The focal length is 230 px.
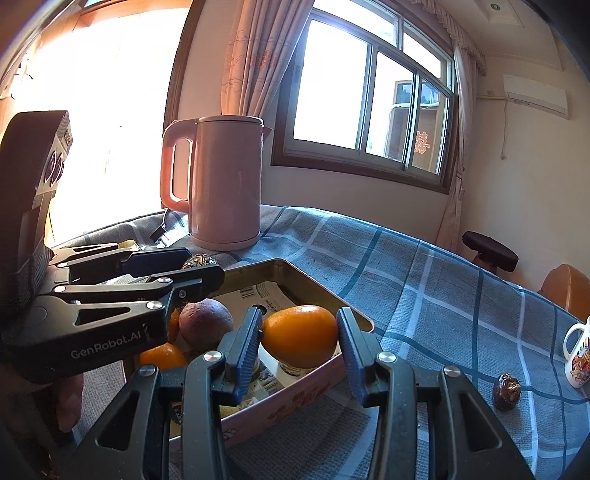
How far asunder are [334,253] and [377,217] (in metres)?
1.339

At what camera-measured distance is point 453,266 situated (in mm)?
317

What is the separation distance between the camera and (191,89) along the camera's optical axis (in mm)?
745

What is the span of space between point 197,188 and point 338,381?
0.349 m

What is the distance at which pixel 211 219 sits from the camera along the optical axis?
361 mm

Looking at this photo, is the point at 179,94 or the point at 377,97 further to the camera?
the point at 377,97

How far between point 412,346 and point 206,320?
0.213 m

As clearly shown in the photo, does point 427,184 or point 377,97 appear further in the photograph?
point 427,184

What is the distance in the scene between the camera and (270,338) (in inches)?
4.18

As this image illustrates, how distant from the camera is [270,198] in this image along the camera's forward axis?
3.832 feet

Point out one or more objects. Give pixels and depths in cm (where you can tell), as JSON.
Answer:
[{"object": "pink kettle", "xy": [225, 181], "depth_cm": 34.3}, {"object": "printed mug", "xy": [579, 356]}, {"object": "purple round fruit", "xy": [205, 325], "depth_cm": 16.4}, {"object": "rectangular tin tray", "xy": [328, 384], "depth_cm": 16.2}, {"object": "orange", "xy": [299, 342], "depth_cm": 10.1}]

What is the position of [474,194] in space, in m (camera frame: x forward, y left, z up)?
(1.797, -1.870, 0.629)

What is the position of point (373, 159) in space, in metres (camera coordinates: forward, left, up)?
(1.413, -0.528, 0.655)

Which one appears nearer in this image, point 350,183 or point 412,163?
point 350,183

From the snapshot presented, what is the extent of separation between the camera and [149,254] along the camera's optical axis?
0.141 metres

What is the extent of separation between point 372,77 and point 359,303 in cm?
155.4

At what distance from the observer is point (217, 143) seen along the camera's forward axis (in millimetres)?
313

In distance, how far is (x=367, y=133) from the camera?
129.5 centimetres
